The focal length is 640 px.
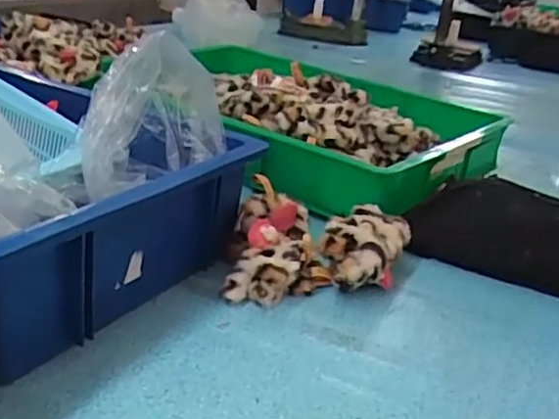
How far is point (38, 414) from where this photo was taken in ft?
1.30

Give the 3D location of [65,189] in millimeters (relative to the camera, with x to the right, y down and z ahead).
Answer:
(-182, -17, 541)

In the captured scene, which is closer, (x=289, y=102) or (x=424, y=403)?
(x=424, y=403)

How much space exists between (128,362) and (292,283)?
16.4 cm

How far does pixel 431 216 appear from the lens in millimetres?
638

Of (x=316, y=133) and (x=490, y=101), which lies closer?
(x=316, y=133)

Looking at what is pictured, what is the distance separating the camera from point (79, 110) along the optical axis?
0.68 metres

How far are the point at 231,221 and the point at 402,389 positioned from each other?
0.22 meters

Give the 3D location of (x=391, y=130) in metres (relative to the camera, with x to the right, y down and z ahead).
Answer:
(0.142, -0.100, 0.824)

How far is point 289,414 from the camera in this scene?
0.42 metres

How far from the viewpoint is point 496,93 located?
1516mm

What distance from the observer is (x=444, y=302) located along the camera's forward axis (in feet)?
1.92

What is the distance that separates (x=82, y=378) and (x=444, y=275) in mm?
369

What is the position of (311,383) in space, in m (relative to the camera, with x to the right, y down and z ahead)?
(0.023, 0.126, 0.456)

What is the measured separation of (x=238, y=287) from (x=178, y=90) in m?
0.19

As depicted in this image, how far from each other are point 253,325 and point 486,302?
22.7 cm

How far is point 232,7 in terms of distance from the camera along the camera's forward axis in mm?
1620

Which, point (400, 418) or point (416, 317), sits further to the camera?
point (416, 317)

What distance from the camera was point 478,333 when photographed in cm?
54.1

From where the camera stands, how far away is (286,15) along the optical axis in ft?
6.84

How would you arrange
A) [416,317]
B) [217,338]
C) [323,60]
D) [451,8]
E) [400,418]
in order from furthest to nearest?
[451,8] → [323,60] → [416,317] → [217,338] → [400,418]

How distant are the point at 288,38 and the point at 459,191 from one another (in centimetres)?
141.1

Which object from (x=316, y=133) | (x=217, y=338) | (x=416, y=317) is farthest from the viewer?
(x=316, y=133)
